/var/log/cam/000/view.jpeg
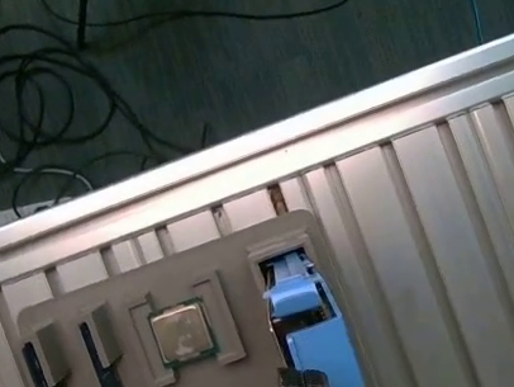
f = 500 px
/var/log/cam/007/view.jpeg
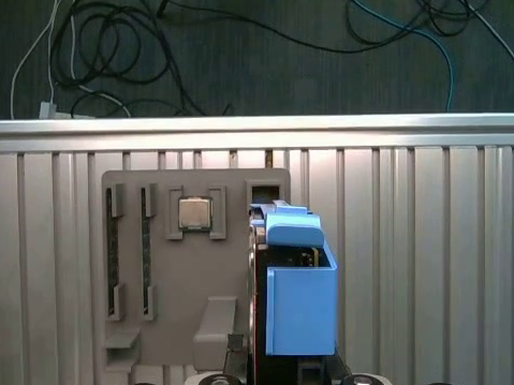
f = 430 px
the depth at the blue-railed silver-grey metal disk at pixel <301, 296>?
113 millimetres
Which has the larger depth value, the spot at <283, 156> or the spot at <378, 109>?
the spot at <378, 109>
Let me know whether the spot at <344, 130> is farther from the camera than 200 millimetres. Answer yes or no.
yes
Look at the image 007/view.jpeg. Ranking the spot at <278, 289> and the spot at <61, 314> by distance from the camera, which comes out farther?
the spot at <61, 314>
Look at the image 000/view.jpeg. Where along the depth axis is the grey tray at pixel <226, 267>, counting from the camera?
326 millimetres
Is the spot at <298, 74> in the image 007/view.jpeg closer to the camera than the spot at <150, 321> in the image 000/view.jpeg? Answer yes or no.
no
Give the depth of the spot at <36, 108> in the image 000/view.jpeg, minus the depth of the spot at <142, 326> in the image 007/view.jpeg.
729 millimetres
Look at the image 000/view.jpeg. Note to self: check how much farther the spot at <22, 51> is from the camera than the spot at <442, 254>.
875 millimetres
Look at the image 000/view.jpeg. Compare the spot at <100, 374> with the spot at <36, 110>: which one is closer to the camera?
the spot at <100, 374>
